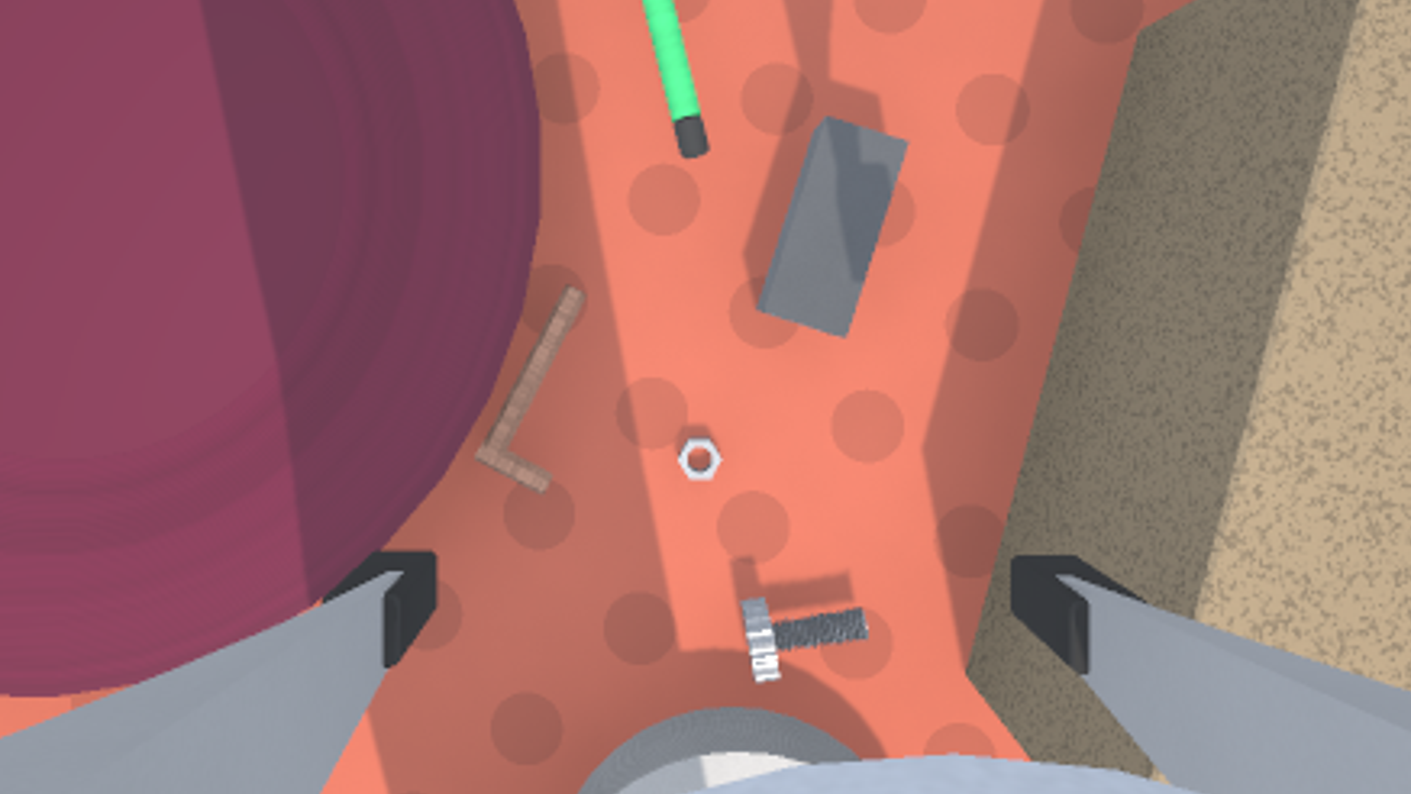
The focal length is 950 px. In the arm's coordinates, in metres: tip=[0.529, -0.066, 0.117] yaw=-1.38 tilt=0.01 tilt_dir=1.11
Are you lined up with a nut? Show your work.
Nut: pixel (699, 472)
Spot straight below the gripper: (702, 475)
Error right in the image ≈ -0.001 m
Error up in the image ≈ 0.000 m
Image right, in the arm's axes = (cos(yaw), sin(yaw)) = (cos(-1.38), sin(-1.38)) = (0.190, -0.982)
Image up, in the arm's axes = (-sin(yaw), cos(yaw)) = (0.982, 0.190)
Move = error right · image right + error up · image up = -0.001 · (0.190, -0.982) + 0.000 · (0.982, 0.190) = (0.000, 0.001) m
Target = tip + move = (0.529, -0.066) + (0.000, 0.001) = (0.529, -0.065) m
Length of the move = √(0.000² + 0.001²) = 0.001 m
Lined up (within 0.02 m)? 0.001 < 0.02, so yes
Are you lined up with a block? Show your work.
Block: pixel (831, 227)
Spot straight below the gripper: (702, 475)
Error right in the image ≈ 0.029 m
Error up in the image ≈ 0.062 m
Image right, in the arm's axes = (cos(yaw), sin(yaw)) = (cos(-1.38), sin(-1.38)) = (0.190, -0.982)
Image up, in the arm's axes = (-sin(yaw), cos(yaw)) = (0.982, 0.190)
Move = error right · image right + error up · image up = 0.029 · (0.190, -0.982) + 0.062 · (0.982, 0.190) = (0.066, -0.017) m
Target = tip + move = (0.529, -0.066) + (0.066, -0.017) = (0.595, -0.083) m
Length of the move = √(0.066² + (-0.017)²) = 0.068 m
Lined up (within 0.02 m)? 0.068 ≥ 0.02, so no
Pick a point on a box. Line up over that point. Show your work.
Box: pixel (1377, 337)
Spot straight below the gripper: (702, 475)
Error right in the image ≈ 0.107 m
Error up in the image ≈ 0.038 m
Image right, in the arm's axes = (cos(yaw), sin(yaw)) = (cos(-1.38), sin(-1.38)) = (0.190, -0.982)
Image up, in the arm's axes = (-sin(yaw), cos(yaw)) = (0.982, 0.190)
Move = error right · image right + error up · image up = 0.107 · (0.190, -0.982) + 0.038 · (0.982, 0.190) = (0.058, -0.098) m
Target = tip + move = (0.529, -0.066) + (0.058, -0.098) = (0.587, -0.164) m
Length of the move = √(0.058² + (-0.098)²) = 0.114 m
Lined up before moving (within 0.02 m)? 0.114 ≥ 0.02, so no
